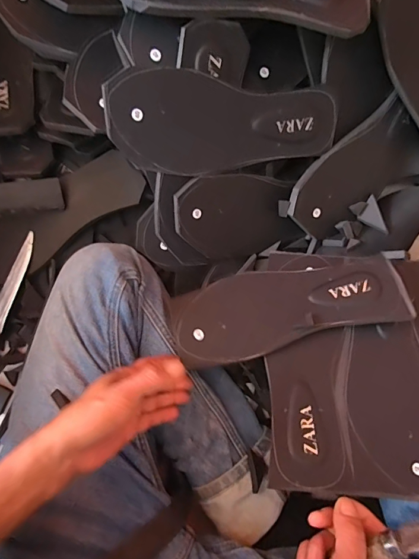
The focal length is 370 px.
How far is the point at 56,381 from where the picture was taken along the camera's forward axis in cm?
38.2

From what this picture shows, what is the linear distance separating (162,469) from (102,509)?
0.396ft

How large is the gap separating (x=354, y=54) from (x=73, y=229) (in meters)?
0.407

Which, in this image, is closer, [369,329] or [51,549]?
[51,549]

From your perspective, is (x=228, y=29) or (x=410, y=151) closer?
(x=228, y=29)

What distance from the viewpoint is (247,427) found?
456 mm

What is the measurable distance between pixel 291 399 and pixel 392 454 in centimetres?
10.9

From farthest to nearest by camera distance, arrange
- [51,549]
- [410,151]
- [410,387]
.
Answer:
[410,151] > [410,387] > [51,549]

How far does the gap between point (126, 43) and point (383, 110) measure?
1.000 ft

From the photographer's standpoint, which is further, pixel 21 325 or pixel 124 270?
pixel 21 325

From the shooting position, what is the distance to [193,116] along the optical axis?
0.382 meters

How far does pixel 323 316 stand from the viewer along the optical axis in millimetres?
419

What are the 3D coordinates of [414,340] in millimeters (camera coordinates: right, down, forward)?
(232, 70, 419)

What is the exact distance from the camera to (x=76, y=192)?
1.599 ft

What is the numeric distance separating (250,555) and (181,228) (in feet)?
1.133

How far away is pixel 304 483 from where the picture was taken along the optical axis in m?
0.356

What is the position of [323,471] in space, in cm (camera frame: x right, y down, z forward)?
(11.2, 18.8, 36.1)

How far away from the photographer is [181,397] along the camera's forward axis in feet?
1.322

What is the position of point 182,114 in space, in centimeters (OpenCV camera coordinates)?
(-2.8, -16.9, 37.8)

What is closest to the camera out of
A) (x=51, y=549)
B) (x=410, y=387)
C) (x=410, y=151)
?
(x=51, y=549)

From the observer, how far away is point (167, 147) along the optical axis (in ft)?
1.266

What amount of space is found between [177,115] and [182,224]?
11.5cm

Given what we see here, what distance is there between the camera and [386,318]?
41.3 centimetres
